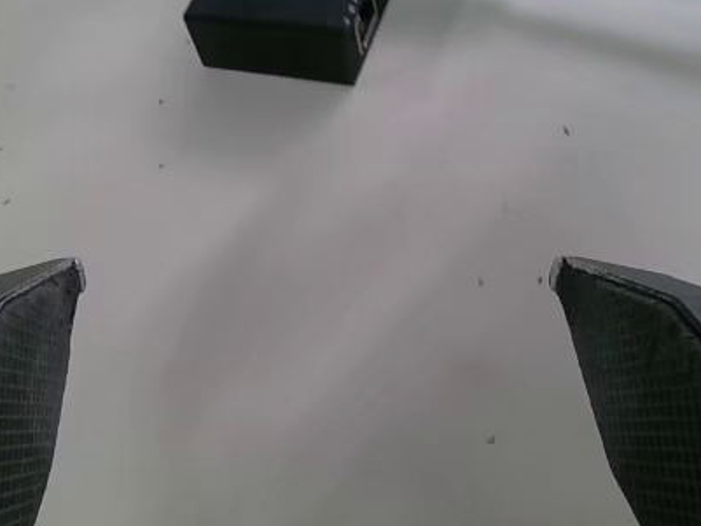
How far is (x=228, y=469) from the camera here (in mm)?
139

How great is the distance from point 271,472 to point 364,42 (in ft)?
0.357

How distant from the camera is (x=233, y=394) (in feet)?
0.479

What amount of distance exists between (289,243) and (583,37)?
8.7 cm

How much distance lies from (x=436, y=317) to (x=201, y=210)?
0.212 feet

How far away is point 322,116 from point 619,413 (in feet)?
0.366

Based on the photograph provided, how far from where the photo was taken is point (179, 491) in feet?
0.450

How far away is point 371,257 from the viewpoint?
0.156m

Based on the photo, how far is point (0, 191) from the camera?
0.597 ft

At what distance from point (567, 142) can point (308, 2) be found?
70 mm

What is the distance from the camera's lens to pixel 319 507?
0.435ft

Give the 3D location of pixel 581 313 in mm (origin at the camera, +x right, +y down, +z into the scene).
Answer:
(32, 7, 100)

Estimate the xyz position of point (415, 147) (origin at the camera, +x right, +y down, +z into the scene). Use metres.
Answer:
(0.015, -0.028, 0.168)

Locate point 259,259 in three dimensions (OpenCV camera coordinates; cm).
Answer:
(-2.2, -0.1, 16.1)

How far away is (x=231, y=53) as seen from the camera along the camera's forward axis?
0.184m

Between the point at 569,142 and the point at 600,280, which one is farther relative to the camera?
the point at 569,142

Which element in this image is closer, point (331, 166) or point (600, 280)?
point (600, 280)

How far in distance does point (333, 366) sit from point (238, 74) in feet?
0.296

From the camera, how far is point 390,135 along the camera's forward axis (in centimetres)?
17.1

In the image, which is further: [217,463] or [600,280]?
[217,463]

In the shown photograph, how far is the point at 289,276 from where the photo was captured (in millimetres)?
158
